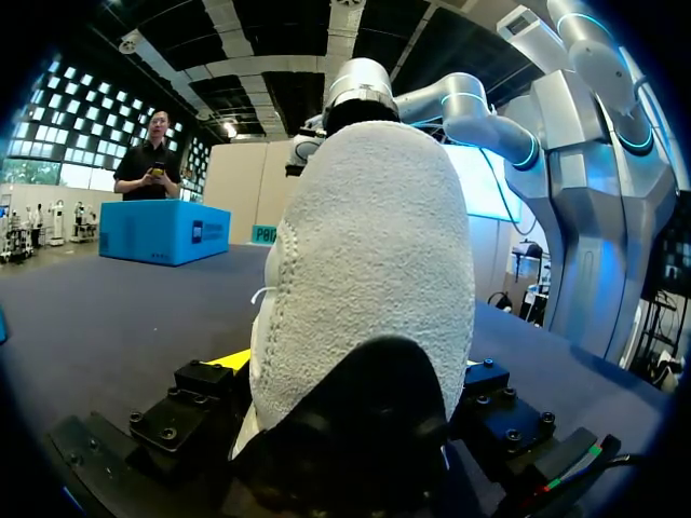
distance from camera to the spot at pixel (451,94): 376mm.
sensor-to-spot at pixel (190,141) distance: 4557mm.
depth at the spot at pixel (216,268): 440mm.
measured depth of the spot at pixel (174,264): 385mm.
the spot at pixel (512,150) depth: 425mm.
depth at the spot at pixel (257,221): 2383mm.
